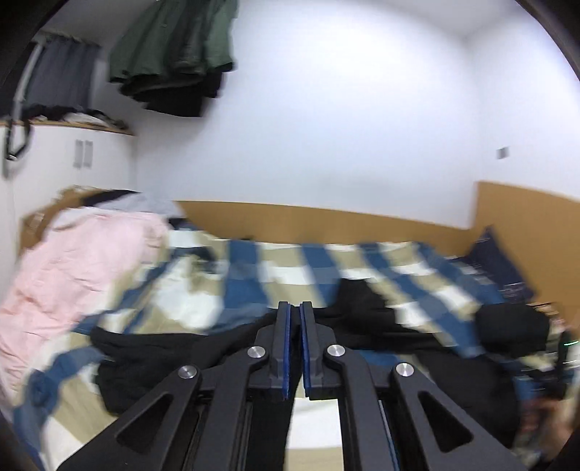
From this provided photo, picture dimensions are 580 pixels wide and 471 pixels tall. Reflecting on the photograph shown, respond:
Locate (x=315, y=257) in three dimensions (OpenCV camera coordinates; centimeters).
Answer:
(10.7, 4.3, 97.1)

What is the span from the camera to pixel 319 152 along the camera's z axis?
1.044 m

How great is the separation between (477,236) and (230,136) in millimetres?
1630

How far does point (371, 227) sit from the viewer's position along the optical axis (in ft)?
3.760

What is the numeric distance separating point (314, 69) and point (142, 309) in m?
1.261

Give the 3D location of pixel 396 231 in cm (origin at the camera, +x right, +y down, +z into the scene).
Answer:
(58.8, -8.9, 115.0)

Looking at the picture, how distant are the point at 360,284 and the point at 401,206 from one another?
0.681 metres

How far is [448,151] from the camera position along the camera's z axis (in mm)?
1004

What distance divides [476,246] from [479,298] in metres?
0.595

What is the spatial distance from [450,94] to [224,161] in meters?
1.453

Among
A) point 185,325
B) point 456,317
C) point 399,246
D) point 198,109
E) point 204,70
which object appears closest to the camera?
point 185,325

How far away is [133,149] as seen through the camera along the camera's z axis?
1.035m

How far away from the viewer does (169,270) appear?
0.606m

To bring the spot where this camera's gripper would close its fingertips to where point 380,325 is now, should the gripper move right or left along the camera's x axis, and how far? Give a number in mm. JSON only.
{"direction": "right", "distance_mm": 204}

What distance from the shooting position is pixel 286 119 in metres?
0.990

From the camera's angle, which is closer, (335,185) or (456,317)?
(456,317)

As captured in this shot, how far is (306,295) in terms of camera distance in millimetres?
709

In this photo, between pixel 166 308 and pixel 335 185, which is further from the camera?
pixel 335 185

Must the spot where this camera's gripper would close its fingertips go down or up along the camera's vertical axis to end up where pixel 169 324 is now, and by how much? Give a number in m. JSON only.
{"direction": "down", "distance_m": 0.145}

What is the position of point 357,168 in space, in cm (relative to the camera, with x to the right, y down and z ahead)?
(34.5, -40.8, 106.2)

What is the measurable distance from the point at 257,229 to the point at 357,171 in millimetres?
605

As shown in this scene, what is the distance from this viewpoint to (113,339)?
1.107ft

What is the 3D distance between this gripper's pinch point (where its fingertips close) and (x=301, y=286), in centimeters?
64.0

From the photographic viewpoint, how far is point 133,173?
1085 mm

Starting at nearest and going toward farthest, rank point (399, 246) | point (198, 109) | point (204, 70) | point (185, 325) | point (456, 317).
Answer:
point (185, 325)
point (456, 317)
point (204, 70)
point (198, 109)
point (399, 246)

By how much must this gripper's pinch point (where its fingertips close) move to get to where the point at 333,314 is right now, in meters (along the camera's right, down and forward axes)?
(0.116, 0.145, 0.444)
